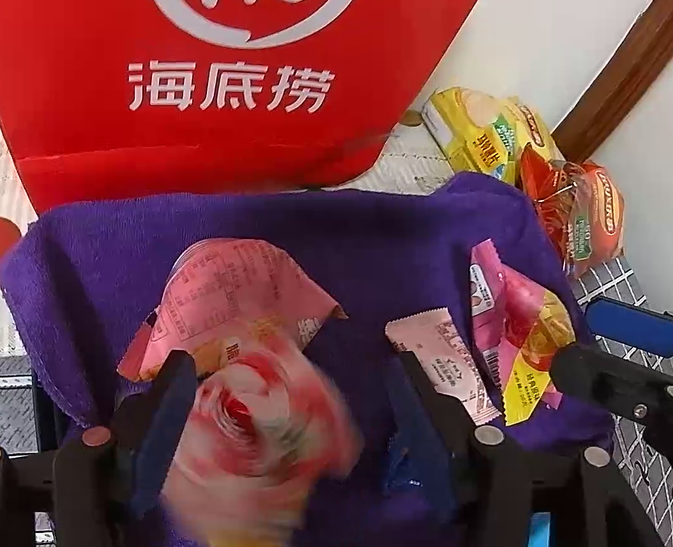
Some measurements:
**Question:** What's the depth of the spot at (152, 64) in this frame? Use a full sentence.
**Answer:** The spot at (152, 64) lies at roughly 13.1 cm from the camera.

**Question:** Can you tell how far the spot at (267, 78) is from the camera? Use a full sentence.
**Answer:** From where the picture was taken, the spot at (267, 78) is about 15.9 cm away.

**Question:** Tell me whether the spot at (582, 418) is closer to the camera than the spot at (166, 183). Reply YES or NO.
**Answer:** NO

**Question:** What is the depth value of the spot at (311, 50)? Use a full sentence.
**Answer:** The z-distance from the camera to the spot at (311, 50) is 15.2 cm.

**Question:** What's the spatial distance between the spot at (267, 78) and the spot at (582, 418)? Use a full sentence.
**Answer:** distance from the spot at (267, 78) to the spot at (582, 418) is roughly 29.1 cm

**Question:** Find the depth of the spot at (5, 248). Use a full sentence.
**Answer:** In this image, the depth of the spot at (5, 248) is roughly 16.5 cm.

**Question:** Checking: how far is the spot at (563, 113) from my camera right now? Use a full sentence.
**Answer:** The distance between the camera and the spot at (563, 113) comes out to 51.6 cm.

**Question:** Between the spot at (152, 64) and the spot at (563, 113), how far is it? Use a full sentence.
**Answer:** distance from the spot at (563, 113) to the spot at (152, 64) is roughly 61.1 cm

